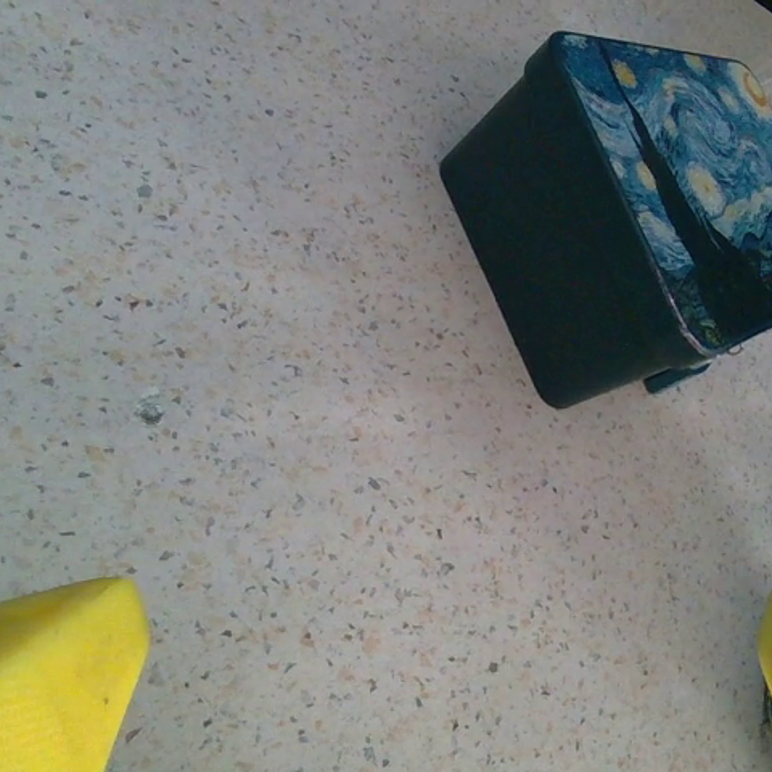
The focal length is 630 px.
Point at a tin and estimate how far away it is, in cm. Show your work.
Position in the image: (650, 208)
Edges: (553, 34), (709, 360)
Apparent size = √((709 - 553)² + (360 - 34)²) = 361 px
Real size ≈ 12.7 cm
Depth = focal length · real size / apparent size = 630 · 12.7 / 361 = 22.2 cm
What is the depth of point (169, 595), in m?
0.164
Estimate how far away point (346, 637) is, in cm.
18.6
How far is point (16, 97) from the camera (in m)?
0.182
